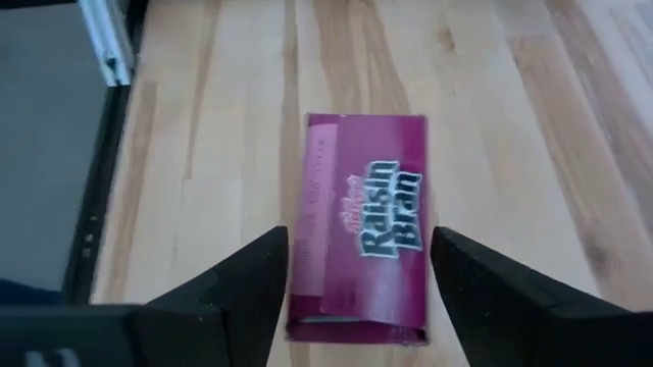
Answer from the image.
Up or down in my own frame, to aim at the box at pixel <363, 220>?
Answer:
Up
